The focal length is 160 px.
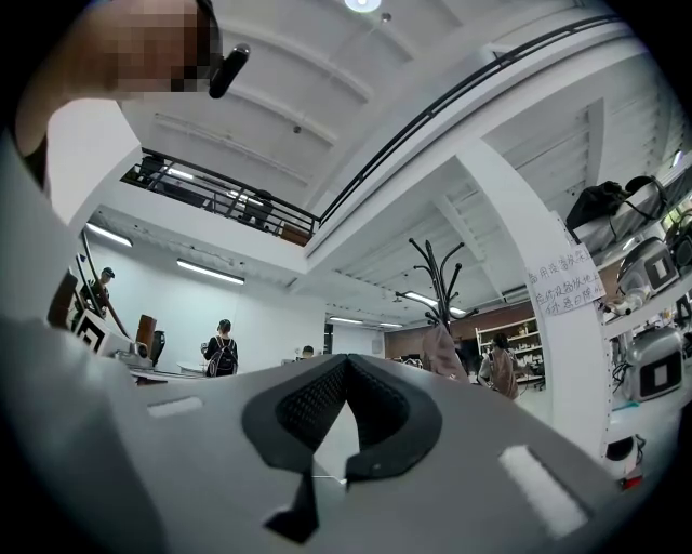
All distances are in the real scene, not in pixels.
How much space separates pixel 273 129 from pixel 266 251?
326.5cm

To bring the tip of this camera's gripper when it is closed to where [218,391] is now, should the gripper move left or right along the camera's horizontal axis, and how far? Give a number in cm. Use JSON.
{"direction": "left", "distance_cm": 3.7}

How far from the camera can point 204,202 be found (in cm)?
200.9

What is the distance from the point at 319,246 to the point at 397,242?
1065 millimetres

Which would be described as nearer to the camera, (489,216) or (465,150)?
(465,150)

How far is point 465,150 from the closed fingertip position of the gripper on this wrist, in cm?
129.7

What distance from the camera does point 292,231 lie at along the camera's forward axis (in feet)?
8.862

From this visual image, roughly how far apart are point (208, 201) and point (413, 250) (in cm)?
333.3

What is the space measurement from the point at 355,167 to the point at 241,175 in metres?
3.077

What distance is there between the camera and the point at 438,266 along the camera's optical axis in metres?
2.514

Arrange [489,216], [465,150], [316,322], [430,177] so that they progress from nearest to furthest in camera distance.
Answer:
1. [465,150]
2. [430,177]
3. [489,216]
4. [316,322]

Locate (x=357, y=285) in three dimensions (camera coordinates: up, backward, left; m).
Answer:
(-0.199, -3.094, -0.182)

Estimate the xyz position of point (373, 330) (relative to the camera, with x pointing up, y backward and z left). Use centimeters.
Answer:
(-178.5, -502.8, -82.3)

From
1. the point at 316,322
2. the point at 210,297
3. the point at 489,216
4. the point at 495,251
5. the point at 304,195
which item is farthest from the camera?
the point at 304,195

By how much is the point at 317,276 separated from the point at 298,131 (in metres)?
3.478

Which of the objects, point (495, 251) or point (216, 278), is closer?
point (495, 251)

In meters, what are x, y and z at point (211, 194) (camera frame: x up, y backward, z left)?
(1.405, -2.191, 2.380)

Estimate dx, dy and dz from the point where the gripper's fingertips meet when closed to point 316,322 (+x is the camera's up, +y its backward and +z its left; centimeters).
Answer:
(-102.2, -341.1, 69.4)

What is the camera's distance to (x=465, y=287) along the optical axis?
3027mm

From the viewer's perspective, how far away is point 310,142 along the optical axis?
3293mm

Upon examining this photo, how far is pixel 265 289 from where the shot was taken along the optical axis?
3.136m

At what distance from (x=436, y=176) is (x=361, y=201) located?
763 millimetres

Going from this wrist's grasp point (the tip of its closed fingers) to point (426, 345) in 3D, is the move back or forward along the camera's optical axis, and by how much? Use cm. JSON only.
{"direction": "forward", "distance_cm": 40.4}

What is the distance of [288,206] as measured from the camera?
273.9 cm

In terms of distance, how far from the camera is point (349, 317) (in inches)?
176.45

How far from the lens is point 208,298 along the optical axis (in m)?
2.494
